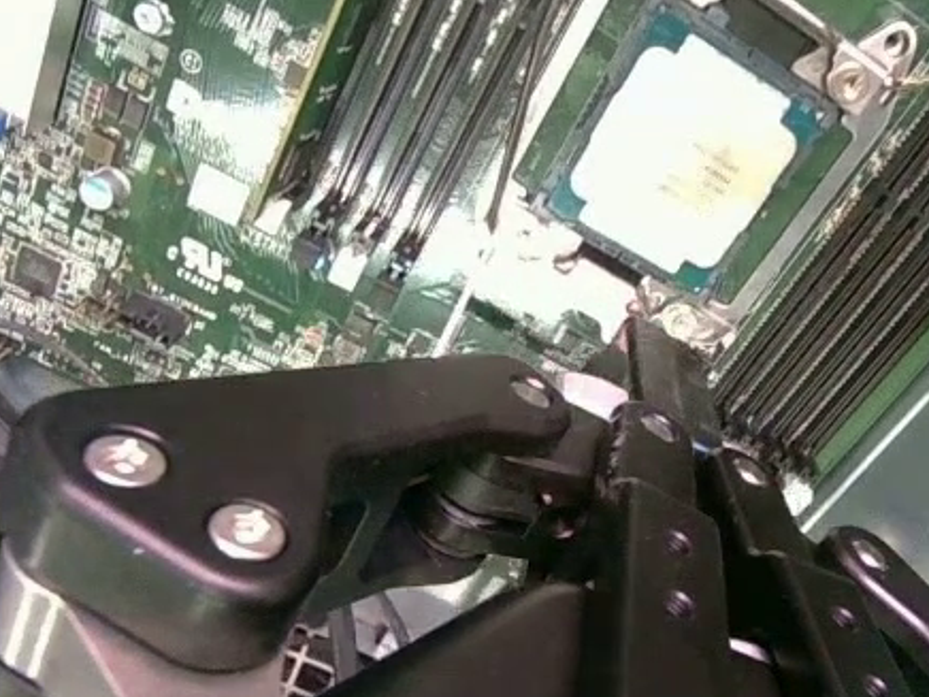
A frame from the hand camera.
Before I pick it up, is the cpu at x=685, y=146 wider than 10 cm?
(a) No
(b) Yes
a
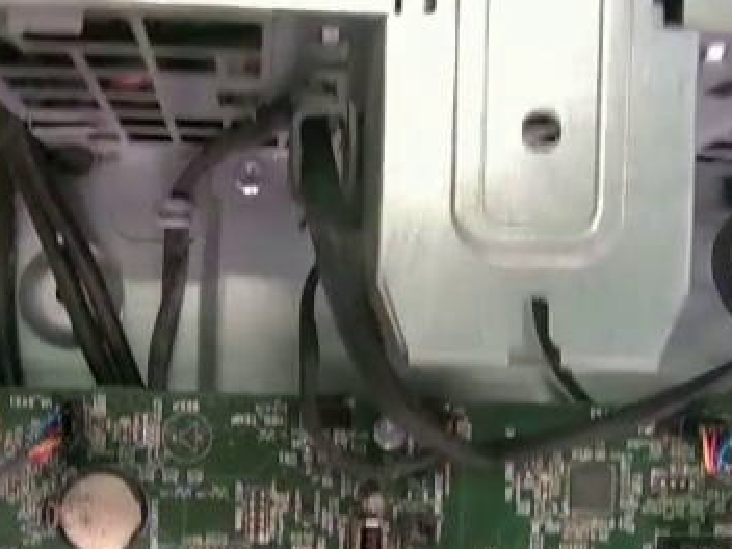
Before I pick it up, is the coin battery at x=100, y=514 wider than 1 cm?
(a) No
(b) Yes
b
